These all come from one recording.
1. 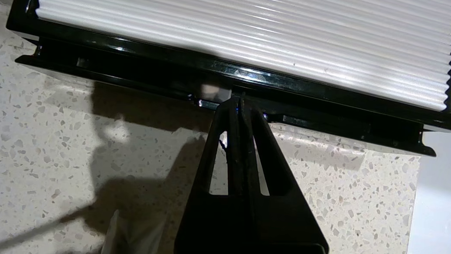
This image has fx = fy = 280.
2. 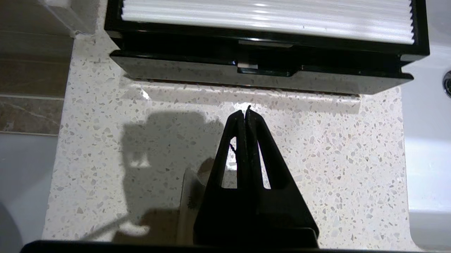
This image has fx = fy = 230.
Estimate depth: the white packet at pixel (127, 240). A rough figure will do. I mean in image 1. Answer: About 17 cm
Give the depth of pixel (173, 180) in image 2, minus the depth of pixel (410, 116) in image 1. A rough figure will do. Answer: 6 cm
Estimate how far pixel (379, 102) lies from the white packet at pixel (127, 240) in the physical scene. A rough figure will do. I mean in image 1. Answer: About 16 cm
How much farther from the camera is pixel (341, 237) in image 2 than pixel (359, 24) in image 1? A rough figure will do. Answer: 6 cm
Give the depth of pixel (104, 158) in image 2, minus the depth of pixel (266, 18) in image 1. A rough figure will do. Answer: 6 cm
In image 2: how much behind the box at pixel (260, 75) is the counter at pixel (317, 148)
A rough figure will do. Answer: About 4 cm
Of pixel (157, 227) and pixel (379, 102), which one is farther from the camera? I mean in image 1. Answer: Pixel (157, 227)
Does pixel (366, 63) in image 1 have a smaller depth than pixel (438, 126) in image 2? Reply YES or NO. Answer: YES
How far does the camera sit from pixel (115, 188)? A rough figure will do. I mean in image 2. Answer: About 19 cm
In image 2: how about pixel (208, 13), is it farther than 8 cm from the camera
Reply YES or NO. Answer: YES
